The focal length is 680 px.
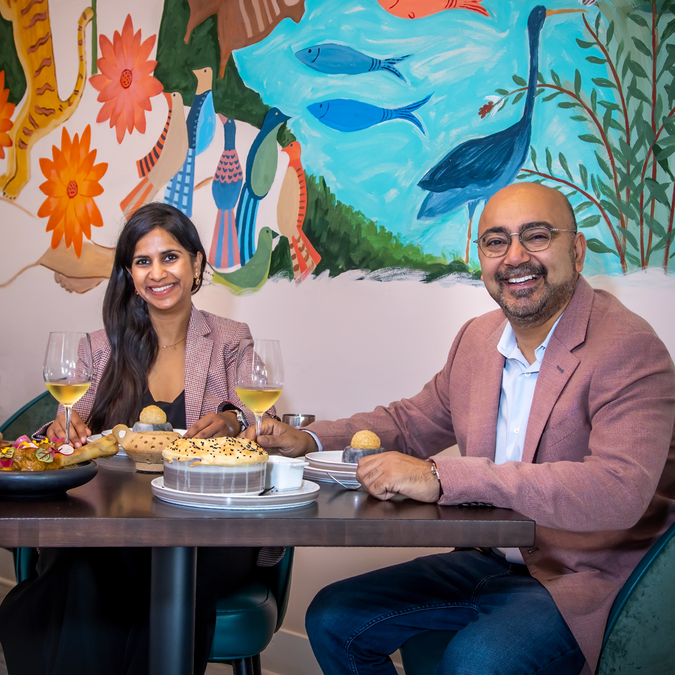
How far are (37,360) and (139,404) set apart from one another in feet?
6.19

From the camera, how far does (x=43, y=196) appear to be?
152 inches

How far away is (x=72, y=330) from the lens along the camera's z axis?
3.69m

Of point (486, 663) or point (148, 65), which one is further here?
point (148, 65)

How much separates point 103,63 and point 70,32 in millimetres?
331

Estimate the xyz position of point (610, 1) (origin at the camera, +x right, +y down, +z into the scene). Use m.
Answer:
(0.94, -1.15, 2.32)

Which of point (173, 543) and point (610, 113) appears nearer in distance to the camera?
point (173, 543)

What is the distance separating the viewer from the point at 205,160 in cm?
319

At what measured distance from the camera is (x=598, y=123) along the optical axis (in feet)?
7.70

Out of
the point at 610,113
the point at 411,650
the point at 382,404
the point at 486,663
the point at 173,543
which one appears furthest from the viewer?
the point at 382,404

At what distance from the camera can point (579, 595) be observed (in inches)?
56.5

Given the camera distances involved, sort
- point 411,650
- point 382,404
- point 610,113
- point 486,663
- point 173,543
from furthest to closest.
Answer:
point 382,404 → point 610,113 → point 411,650 → point 486,663 → point 173,543

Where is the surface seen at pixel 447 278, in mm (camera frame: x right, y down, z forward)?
(426, -229, 2637)

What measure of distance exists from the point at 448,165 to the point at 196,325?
1.14 m

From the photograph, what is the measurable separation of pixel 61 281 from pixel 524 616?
3.15m

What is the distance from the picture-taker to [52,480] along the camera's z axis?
110 cm

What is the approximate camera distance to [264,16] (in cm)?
303

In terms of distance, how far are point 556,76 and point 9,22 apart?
3258 mm

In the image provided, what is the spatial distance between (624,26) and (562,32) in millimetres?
206

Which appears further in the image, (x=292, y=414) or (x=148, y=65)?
(x=148, y=65)

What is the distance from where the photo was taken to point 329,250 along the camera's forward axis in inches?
113

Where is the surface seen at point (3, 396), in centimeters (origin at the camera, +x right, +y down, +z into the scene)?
(-195, 34, 395)

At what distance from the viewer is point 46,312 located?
382cm
